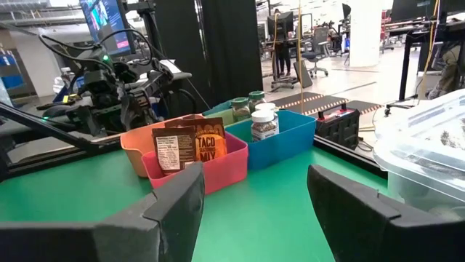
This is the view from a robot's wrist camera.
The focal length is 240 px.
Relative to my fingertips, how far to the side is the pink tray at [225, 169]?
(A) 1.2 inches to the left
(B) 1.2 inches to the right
A

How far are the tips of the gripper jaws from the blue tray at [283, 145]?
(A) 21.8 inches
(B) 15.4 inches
B

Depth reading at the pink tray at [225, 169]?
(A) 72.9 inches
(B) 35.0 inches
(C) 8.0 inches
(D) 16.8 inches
D

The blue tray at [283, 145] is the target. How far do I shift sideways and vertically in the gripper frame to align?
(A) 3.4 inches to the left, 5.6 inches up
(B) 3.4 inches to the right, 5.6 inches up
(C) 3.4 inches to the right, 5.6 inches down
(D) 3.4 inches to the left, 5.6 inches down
C

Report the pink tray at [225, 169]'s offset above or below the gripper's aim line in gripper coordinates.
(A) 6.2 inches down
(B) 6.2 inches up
A

